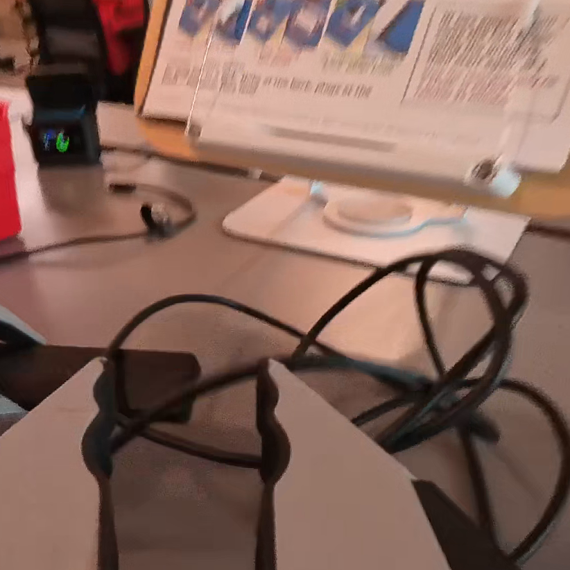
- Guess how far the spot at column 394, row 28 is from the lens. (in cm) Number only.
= 39.4
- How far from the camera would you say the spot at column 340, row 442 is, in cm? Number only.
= 10.2
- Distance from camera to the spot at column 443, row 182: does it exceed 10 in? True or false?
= true
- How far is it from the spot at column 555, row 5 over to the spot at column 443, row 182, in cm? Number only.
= 9.9
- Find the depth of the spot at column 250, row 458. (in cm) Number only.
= 25.1
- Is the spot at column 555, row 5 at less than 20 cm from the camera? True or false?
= false
